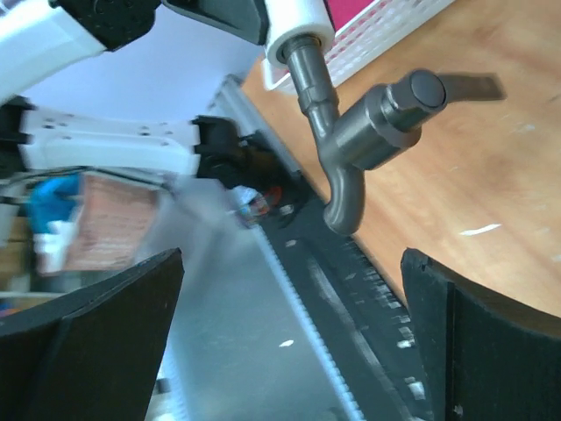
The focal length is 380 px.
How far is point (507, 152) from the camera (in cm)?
36.7
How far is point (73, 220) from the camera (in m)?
0.83
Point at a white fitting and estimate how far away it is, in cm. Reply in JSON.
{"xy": [298, 17], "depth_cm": 18.1}
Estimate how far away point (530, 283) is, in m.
0.33
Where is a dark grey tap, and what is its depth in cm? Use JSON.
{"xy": [363, 136], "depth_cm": 16.2}
